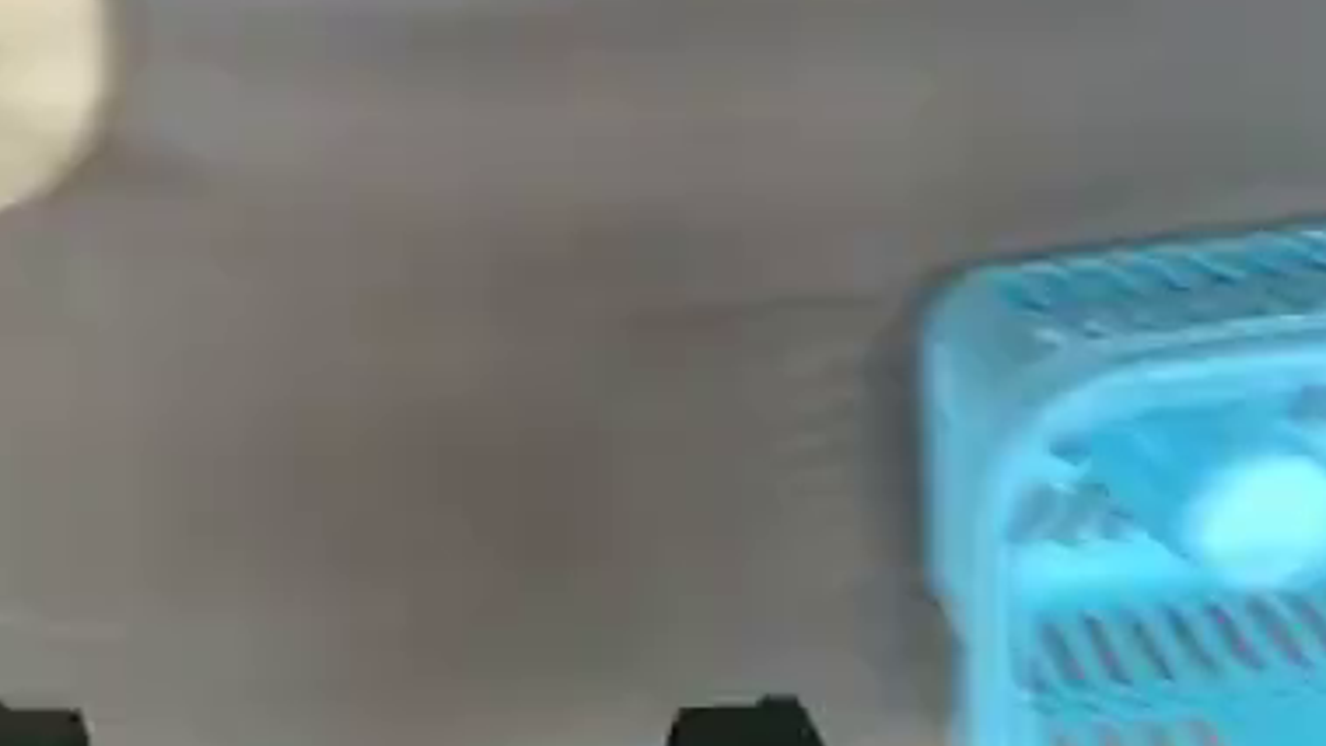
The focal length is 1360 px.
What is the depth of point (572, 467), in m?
0.57
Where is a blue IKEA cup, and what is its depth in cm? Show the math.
Location: (1247, 513)
Edge pixels: (1172, 547), (1284, 422)
Apparent size = sqrt((1284 - 1172)^2 + (547 - 422)^2) = 168 px
Real size ≈ 5.9 cm
Depth = focal length * real size / apparent size = 1360 * 5.9 / 168 = 47.8 cm
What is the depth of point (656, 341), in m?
0.55
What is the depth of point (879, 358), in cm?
54.9
